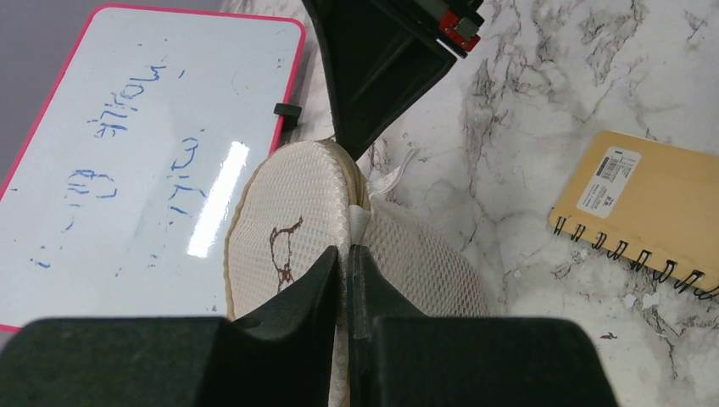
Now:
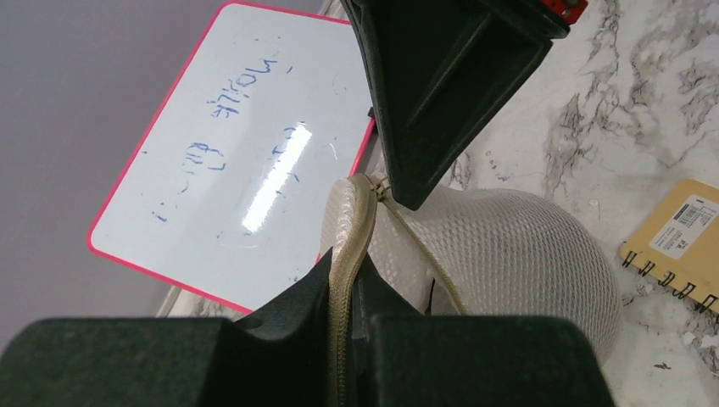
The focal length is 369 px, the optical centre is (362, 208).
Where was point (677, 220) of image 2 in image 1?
[599, 175]
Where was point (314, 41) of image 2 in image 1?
[206, 39]
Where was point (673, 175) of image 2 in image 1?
[589, 130]
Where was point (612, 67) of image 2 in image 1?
[515, 27]
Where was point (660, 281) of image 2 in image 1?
[593, 243]
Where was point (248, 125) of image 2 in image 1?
[140, 142]
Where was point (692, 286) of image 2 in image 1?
[624, 244]
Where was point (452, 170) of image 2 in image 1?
[371, 156]
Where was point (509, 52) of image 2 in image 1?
moved
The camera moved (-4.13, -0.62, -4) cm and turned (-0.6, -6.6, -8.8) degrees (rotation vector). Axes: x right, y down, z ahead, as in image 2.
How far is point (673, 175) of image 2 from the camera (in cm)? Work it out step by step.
Match in image 1: (589, 130)
Lens distortion: small
With the camera's turn undone = (589, 130) rotated by (0.6, 6.6, 8.8) degrees = (664, 161)
Shift in y = 161 - 175 = -14 px
Pixels from centre = 161 - 208 = -47 px
Depth = (focal length * move down - pixels from centre * move ahead) / shift = (369 * (-0.62) - (-47) * (-4)) / (-14) = (-228.78 - 188) / (-14) = -416.78 / (-14) = 29.8 cm
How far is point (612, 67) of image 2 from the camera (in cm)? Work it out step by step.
Match in image 1: (515, 27)
Lens distortion: small
With the camera's turn undone = (515, 27) rotated by (0.6, 6.6, 8.8) degrees = (597, 41)
Shift in y = 41 - 67 = -26 px
Pixels from centre = 41 - 208 = -167 px
Depth = (focal length * move down - pixels from centre * move ahead) / shift = (369 * (-0.62) - (-167) * (-4)) / (-26) = (-228.78 - 668) / (-26) = -896.78 / (-26) = 34.5 cm
